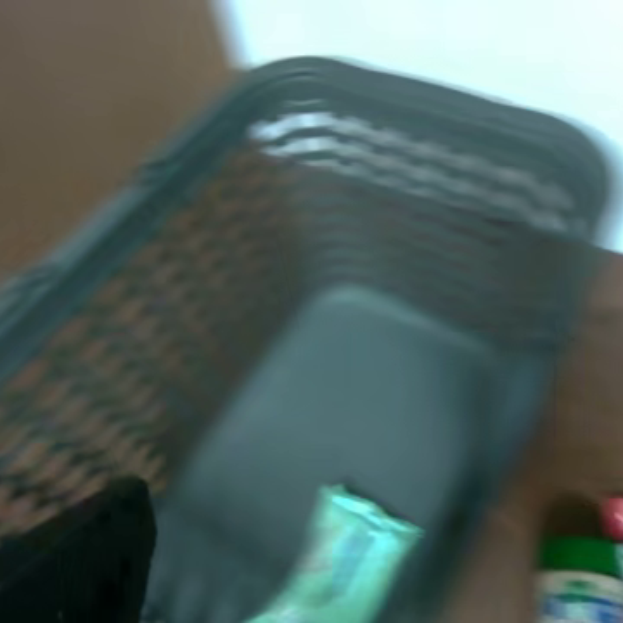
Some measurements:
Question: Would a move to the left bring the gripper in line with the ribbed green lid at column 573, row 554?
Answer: no

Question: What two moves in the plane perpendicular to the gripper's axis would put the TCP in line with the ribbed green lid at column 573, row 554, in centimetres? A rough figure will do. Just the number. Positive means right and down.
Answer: +14, +29

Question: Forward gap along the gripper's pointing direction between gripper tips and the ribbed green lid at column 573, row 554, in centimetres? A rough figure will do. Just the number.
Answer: 23

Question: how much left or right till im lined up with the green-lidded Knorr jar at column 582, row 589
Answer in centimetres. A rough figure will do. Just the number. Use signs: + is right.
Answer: +14

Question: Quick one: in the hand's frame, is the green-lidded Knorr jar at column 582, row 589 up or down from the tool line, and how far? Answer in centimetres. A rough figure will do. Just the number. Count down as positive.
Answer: +29

